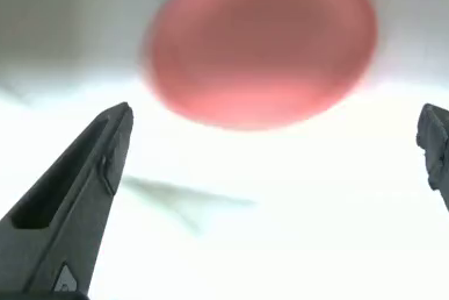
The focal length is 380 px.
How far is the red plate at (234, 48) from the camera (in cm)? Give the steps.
Physical size ≈ 16.3 cm
Endpoints: (150, 73), (373, 9)
Size in pixels = sqrt((373 - 150)^2 + (73 - 9)^2) = 232 px
Depth = focal length * physical size / size in pixels = 380 * 16.3 / 232 = 26.7 cm
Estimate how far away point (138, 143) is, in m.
0.26
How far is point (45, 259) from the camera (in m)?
0.07
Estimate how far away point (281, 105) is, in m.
0.24
